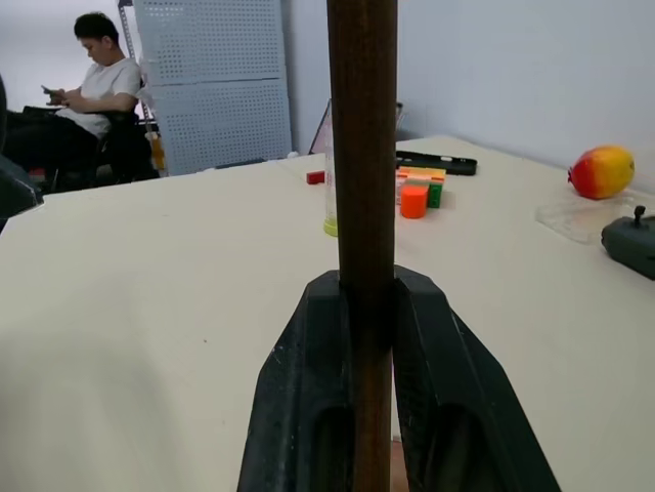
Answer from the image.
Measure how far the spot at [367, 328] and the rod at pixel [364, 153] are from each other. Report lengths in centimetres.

Roughly 3.8 centimetres in a straight line.

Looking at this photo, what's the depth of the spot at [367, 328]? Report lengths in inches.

Maybe 3.5 inches.

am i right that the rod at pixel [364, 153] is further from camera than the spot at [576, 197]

No.

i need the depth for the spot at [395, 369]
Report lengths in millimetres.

It's 84 millimetres away.

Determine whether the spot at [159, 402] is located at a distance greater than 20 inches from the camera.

No.

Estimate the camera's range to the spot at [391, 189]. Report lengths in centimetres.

Depth: 8.0 centimetres.

